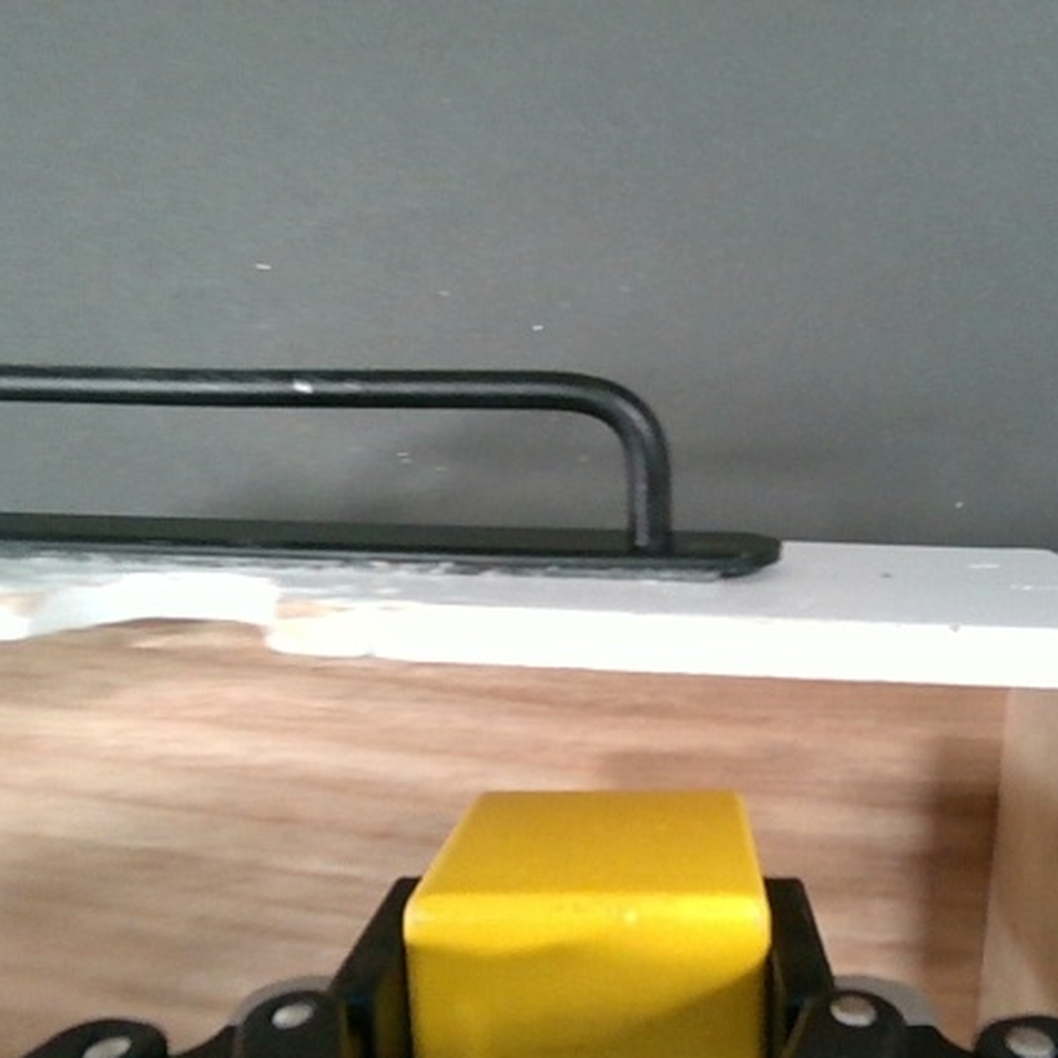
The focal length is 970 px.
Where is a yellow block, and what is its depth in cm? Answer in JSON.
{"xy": [581, 927], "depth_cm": 12.8}
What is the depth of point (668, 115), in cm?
29.0
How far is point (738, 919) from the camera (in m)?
0.128
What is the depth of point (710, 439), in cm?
31.1
